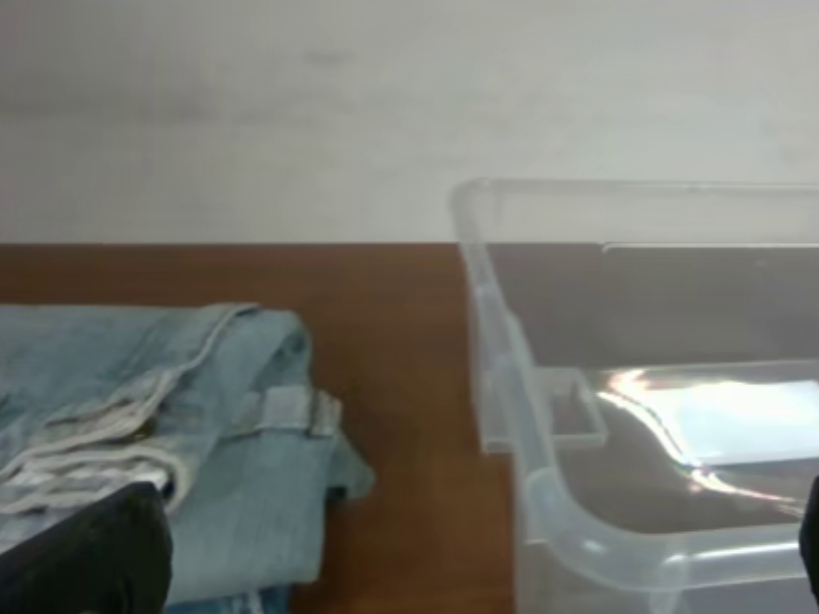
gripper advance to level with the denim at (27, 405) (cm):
13.3
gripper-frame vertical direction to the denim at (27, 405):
down
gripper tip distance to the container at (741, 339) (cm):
40.3
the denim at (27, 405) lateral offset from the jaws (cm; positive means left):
18.0
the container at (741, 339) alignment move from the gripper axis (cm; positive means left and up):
[-17.5, -16.5]
